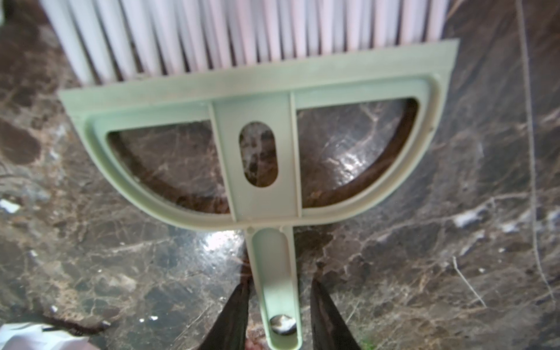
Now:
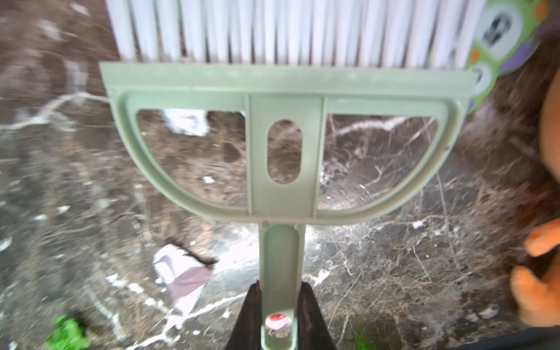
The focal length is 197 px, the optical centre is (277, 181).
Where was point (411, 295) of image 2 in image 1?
[446, 328]
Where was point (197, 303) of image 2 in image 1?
out of view
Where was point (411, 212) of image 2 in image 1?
[453, 196]
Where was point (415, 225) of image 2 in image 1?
[459, 220]
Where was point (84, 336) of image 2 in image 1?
out of view
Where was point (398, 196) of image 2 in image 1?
moved
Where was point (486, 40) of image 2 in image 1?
out of view
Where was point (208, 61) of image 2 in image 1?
moved
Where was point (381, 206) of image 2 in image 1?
moved
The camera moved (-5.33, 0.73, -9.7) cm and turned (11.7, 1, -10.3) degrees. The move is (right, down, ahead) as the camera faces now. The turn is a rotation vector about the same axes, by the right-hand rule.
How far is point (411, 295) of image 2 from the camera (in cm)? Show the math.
Same point in image 1: (446, 328)
Lens distortion: small, but non-square pixels can throw off triangulation
Estimated depth: about 18.4 cm
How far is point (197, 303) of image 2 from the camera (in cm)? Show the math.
Same point in image 1: out of view, so can't triangulate
Estimated depth: about 20.1 cm
